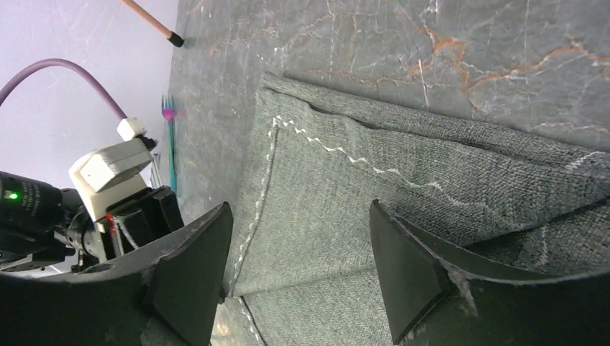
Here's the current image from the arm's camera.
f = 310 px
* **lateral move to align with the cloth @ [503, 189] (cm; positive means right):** +7.8
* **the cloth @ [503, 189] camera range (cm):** 11.9
